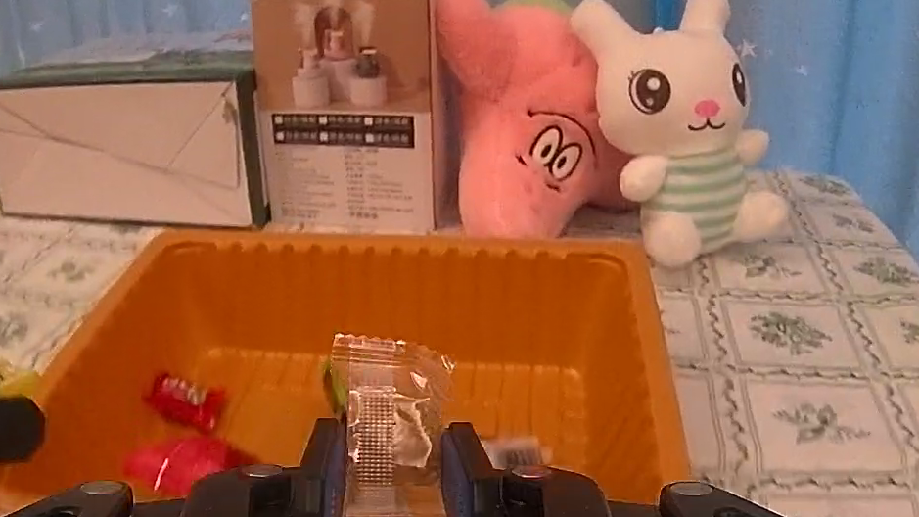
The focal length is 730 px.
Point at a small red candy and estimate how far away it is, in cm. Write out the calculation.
Position in the image: (179, 401)
Endpoints: (151, 387), (219, 414)
Size in pixels = √((219 − 151)² + (414 − 387)²) = 73 px
True size ≈ 3.8 cm
Distance = focal length × true size / size in pixels = 730 × 3.8 / 73 = 38.0 cm
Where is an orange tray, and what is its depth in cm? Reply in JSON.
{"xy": [549, 331], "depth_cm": 37.7}
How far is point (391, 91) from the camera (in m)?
0.507
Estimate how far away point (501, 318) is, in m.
0.380
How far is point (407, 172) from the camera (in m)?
0.533
